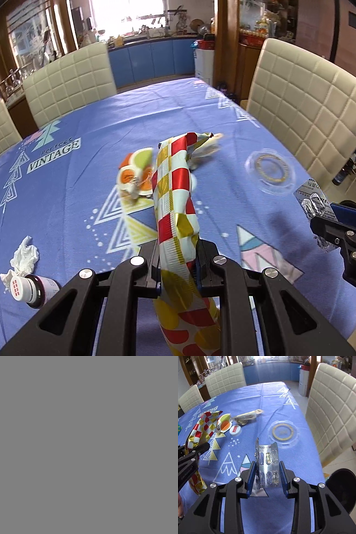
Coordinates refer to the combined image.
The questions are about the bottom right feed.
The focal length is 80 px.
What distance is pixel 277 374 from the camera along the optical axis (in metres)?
2.11

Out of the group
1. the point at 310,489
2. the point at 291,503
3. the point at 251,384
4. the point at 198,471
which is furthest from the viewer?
the point at 251,384

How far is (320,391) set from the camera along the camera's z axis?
1.018 feet

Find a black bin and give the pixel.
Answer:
[343,487]

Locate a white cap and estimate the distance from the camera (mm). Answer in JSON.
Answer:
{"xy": [235, 430], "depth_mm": 246}

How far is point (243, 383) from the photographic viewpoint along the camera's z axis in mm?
556

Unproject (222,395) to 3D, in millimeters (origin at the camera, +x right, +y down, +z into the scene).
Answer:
(-326, -359, 469)

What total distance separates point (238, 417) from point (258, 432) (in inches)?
2.96

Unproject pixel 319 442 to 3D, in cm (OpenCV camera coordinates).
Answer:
(30.8, -1.3, 43.2)

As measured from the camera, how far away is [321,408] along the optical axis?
0.34m

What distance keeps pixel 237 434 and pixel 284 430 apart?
0.455 ft

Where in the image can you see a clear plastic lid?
(283, 432)

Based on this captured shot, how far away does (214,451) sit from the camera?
0.23 m

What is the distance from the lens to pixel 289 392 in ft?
1.18

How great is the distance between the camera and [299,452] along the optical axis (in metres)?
0.20

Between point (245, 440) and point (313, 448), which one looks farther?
point (245, 440)

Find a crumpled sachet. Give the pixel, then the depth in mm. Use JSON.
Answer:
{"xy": [247, 417], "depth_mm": 239}

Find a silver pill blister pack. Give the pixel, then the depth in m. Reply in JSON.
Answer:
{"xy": [268, 460], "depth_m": 0.137}

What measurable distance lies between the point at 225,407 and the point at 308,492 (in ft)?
1.46

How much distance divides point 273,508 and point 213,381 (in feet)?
3.11

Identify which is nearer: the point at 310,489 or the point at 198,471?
the point at 310,489

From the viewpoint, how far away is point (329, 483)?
0.21 m
